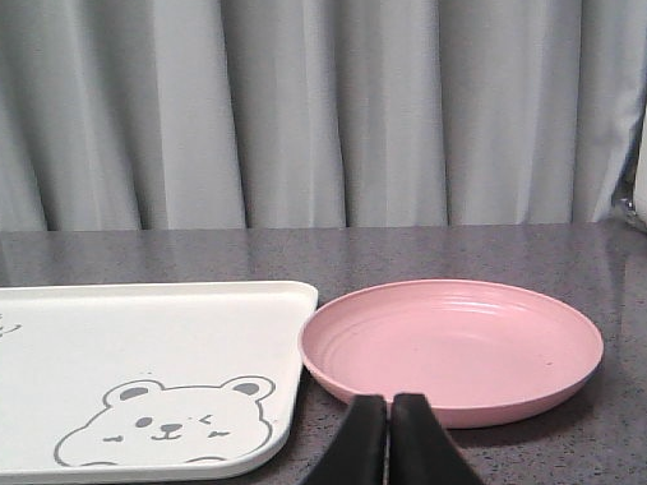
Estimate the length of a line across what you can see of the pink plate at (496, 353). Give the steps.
Real span ≈ 18.7 cm
Opposite edges: (303, 353), (601, 353)
Apparent span = 601 − 303 = 298 px
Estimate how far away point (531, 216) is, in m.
0.802
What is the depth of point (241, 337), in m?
0.474
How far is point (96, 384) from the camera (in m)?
0.413
